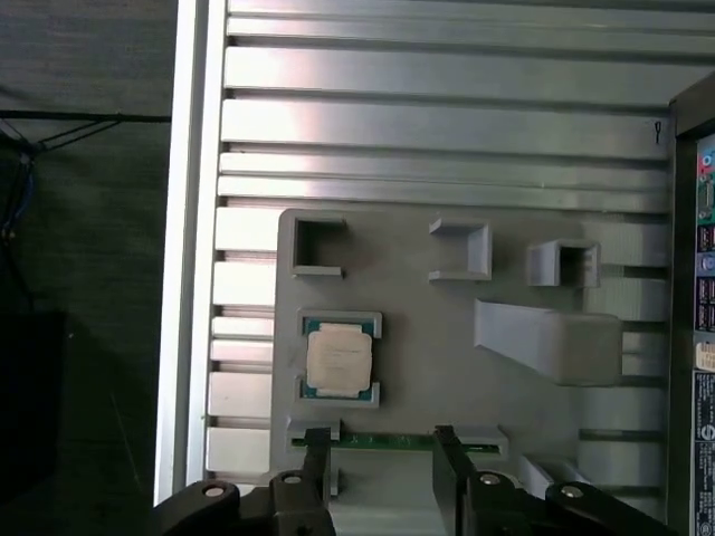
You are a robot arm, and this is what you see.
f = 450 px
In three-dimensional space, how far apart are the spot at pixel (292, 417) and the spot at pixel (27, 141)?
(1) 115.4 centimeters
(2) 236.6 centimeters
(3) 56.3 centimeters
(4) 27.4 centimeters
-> (1)
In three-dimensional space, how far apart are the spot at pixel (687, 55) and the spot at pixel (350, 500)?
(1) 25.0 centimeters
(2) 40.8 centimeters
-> (2)
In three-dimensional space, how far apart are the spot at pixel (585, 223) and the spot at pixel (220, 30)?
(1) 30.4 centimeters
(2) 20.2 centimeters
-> (1)
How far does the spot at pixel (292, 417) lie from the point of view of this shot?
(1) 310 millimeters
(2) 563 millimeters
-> (1)
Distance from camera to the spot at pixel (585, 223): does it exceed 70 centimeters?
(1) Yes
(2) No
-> (2)
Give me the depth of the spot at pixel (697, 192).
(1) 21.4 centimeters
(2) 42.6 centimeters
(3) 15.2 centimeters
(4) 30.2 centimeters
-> (4)
